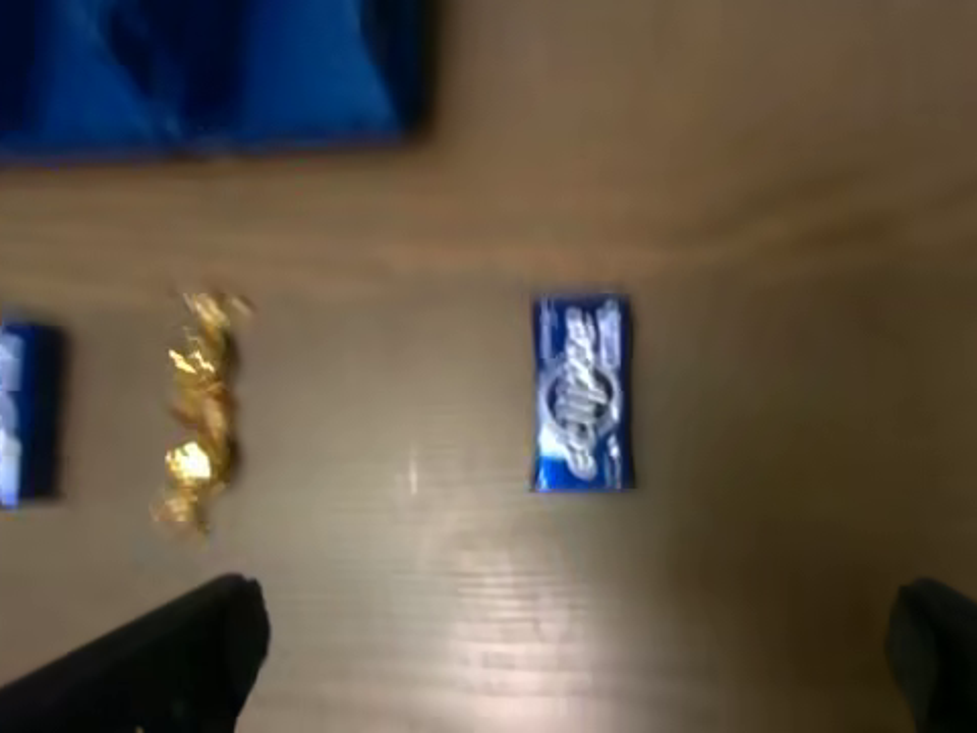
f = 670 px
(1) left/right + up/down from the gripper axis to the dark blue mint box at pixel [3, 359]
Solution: 9.6 inches left; 2.0 inches down
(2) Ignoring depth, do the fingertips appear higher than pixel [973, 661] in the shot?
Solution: yes
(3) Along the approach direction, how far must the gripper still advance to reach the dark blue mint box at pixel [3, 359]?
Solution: 6.5 inches
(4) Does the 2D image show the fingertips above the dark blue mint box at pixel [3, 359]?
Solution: no
